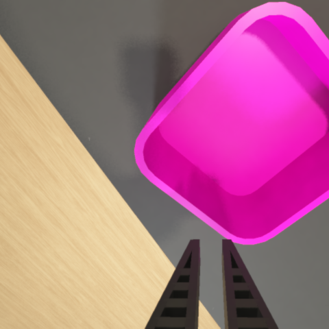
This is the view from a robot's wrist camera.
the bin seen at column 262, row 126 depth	224mm
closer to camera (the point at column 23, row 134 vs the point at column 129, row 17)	the point at column 129, row 17
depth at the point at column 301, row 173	212mm
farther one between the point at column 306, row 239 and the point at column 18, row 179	the point at column 18, row 179
